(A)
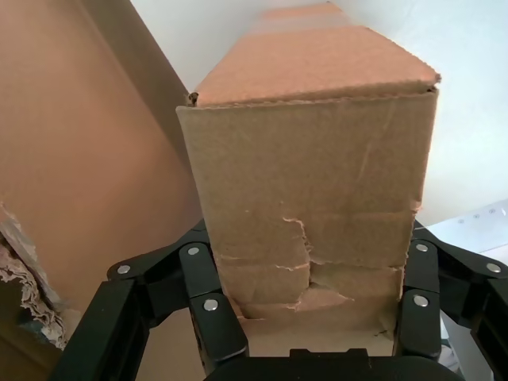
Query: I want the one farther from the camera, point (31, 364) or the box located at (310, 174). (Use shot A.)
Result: Point (31, 364)
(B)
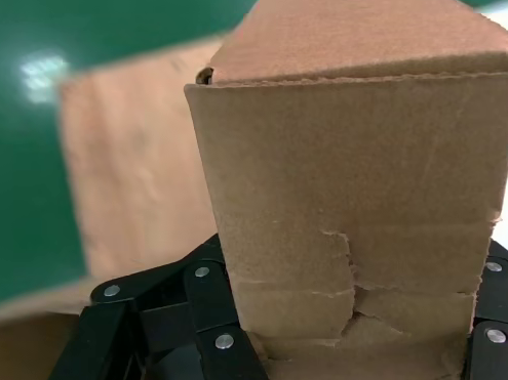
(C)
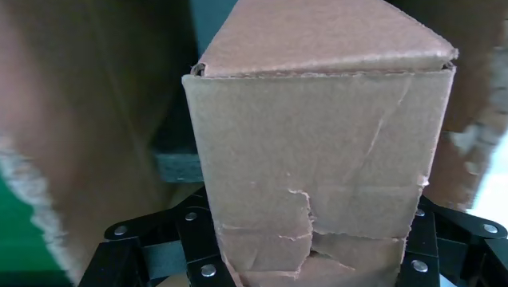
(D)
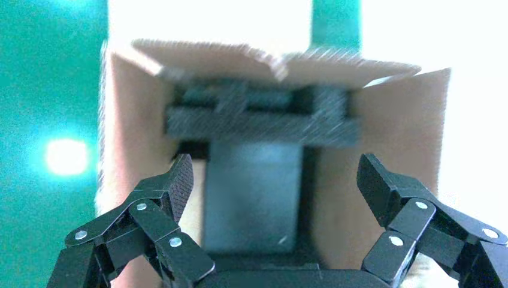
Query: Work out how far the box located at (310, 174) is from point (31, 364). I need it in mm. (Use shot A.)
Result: 532 millimetres
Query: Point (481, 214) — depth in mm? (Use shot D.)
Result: 483 millimetres
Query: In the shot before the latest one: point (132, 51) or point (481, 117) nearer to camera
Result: Point (481, 117)
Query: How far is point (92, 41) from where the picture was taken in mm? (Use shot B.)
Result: 597 millimetres
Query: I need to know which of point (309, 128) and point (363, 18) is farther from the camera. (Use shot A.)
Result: Point (363, 18)
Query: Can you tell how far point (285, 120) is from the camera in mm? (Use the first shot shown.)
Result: 70 millimetres
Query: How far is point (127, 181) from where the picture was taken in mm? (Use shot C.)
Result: 369 millimetres
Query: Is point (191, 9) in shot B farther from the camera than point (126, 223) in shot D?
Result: Yes
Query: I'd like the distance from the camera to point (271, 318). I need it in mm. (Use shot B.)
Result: 96 millimetres
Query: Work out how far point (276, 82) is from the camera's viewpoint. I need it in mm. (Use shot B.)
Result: 68 millimetres
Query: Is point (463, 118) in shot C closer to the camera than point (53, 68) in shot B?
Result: Yes
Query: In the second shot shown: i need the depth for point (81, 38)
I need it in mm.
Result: 600 millimetres
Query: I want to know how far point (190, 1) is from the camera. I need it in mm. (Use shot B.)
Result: 574 millimetres
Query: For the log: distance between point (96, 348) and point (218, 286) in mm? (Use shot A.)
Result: 34 millimetres
